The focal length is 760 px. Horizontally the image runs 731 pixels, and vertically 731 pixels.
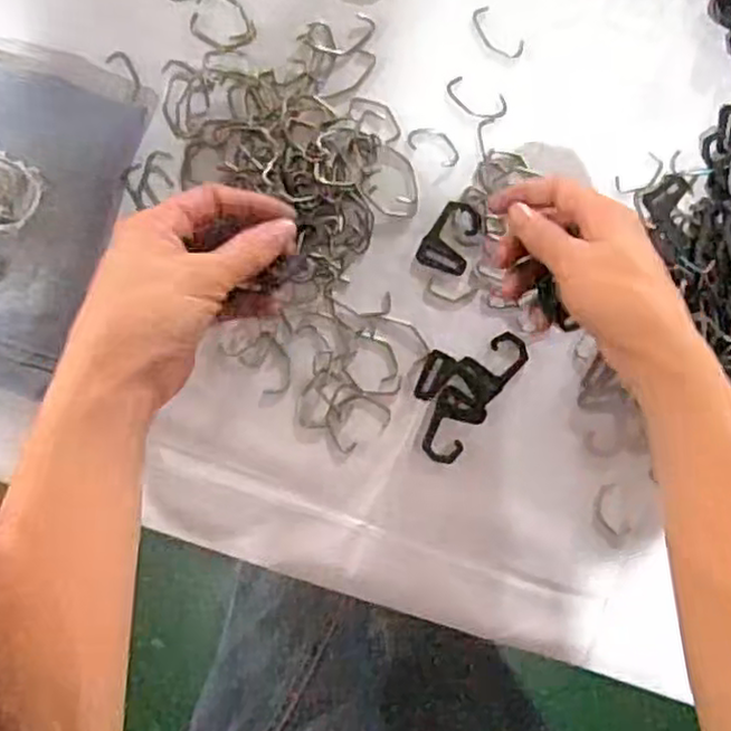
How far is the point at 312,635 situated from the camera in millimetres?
574

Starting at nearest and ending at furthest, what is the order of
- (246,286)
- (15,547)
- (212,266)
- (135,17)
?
(15,547)
(212,266)
(246,286)
(135,17)

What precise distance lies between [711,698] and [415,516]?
0.199 meters

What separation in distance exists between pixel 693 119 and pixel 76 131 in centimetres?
36.0

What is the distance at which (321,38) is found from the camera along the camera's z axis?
42.6 cm

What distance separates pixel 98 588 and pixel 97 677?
31 millimetres

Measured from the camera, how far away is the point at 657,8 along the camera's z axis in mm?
439

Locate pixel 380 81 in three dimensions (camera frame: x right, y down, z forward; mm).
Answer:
(9, -167, 431)

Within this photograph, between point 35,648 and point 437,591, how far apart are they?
242mm

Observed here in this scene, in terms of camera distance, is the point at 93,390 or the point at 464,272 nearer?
the point at 93,390

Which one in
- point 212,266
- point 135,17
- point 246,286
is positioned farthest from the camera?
point 135,17

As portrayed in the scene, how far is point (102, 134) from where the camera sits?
1.336 feet

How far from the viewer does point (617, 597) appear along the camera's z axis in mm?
468

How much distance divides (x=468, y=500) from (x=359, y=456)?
7.1 centimetres

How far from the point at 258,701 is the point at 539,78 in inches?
17.31

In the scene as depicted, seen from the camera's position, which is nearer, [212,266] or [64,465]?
[64,465]

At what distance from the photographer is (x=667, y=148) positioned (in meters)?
0.448

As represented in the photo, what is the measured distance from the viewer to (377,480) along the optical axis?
45.7cm

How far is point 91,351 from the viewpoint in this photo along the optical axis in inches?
12.29

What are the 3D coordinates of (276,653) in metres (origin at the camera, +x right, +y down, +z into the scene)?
(-0.060, 0.199, 0.567)

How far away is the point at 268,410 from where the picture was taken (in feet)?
1.461

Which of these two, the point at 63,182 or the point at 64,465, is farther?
the point at 63,182

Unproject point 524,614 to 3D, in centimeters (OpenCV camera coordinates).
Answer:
(9.6, 14.7, 46.8)
